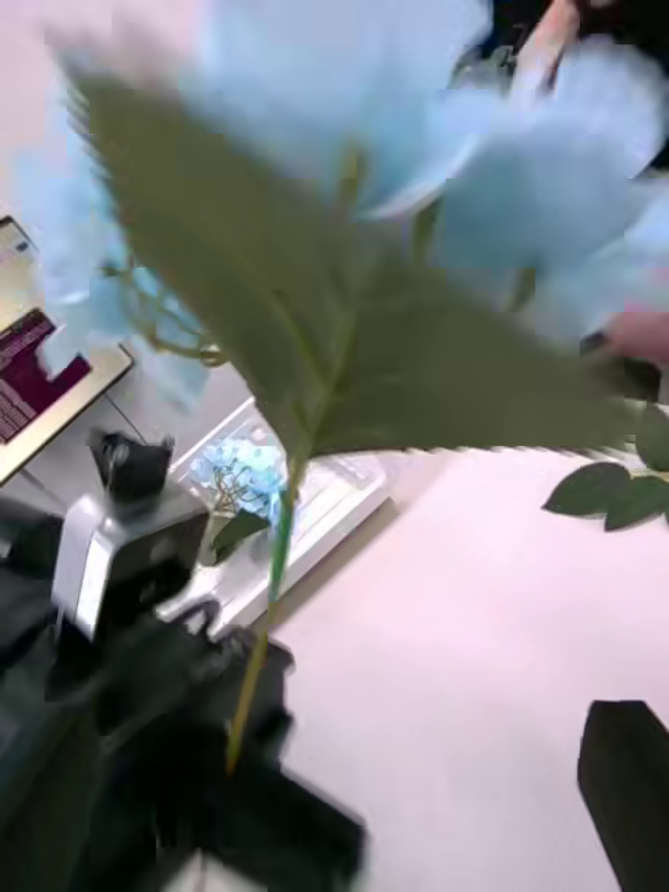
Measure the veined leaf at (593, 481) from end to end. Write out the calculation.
True size ≈ 5.5 cm
Opposite edges: (569, 515), (607, 463)
Apparent size = √((607 - 569)² + (515 - 463)²) = 64 px
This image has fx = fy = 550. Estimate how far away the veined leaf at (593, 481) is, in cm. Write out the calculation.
Depth = focal length · true size / apparent size = 550 · 5.5 / 64 = 47.3 cm
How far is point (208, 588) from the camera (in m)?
0.684
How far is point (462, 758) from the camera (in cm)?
36.9
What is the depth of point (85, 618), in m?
0.181
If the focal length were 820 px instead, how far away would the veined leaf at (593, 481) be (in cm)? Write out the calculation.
Depth = focal length · true size / apparent size = 820 · 5.5 / 64 = 70.5 cm
